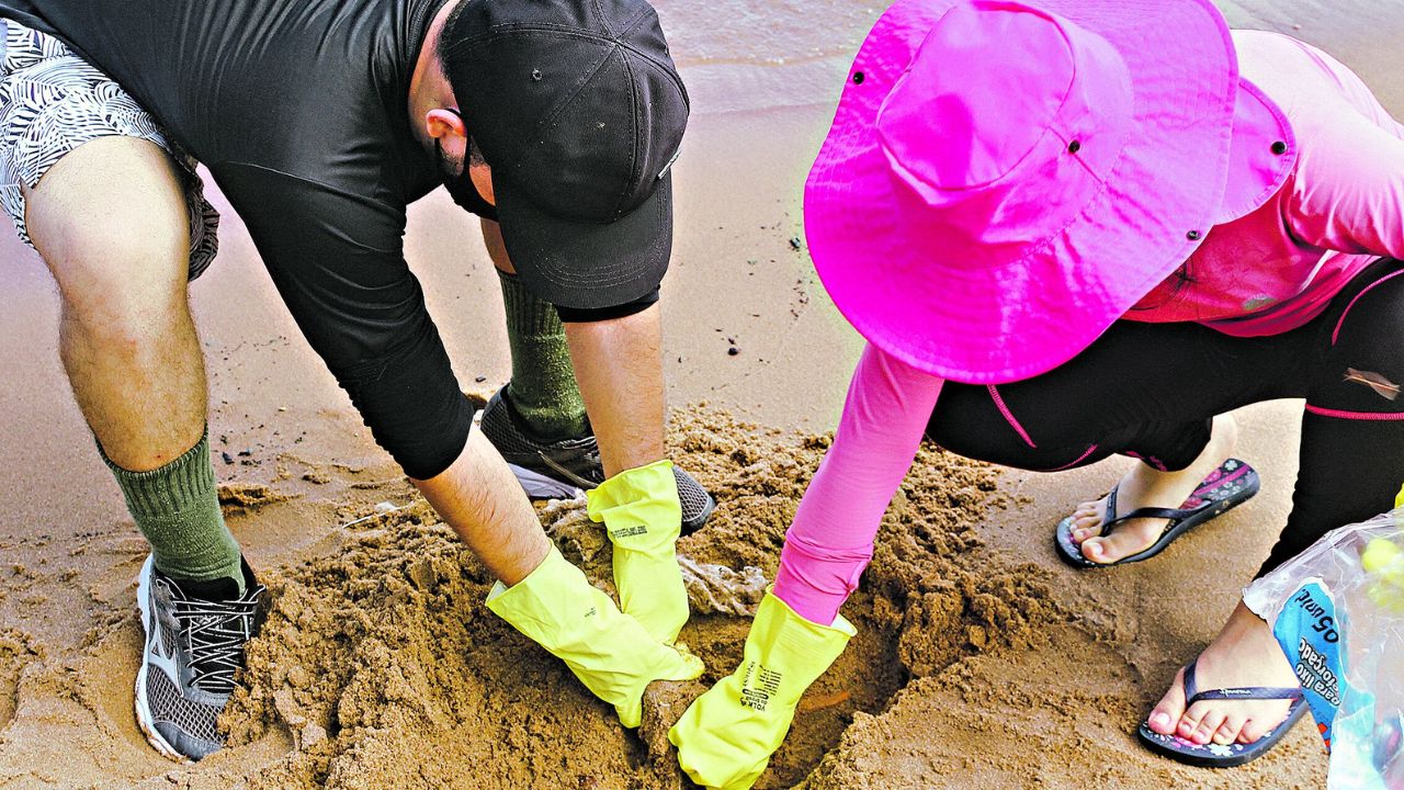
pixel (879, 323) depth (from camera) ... 118 cm.
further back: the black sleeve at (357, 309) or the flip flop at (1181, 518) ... The flip flop.
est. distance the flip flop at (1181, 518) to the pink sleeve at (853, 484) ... 41 cm.
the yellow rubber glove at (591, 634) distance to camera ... 140 cm.
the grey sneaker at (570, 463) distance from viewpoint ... 171 cm.
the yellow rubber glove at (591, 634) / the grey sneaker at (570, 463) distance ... 34 cm.
